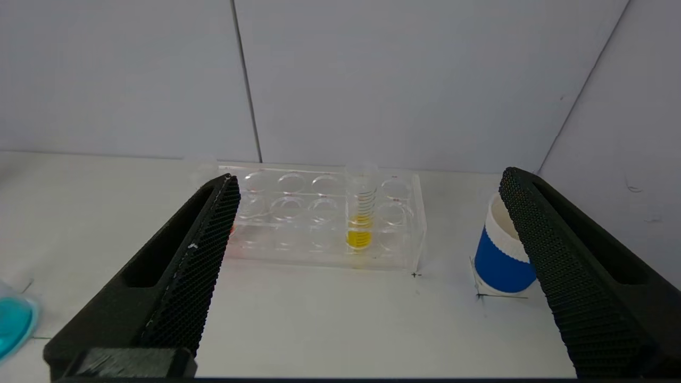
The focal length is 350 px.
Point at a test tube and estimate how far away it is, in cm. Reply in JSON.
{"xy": [363, 190], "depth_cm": 30.4}
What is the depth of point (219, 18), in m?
0.37
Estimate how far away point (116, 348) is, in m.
0.06
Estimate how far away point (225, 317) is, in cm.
32.6
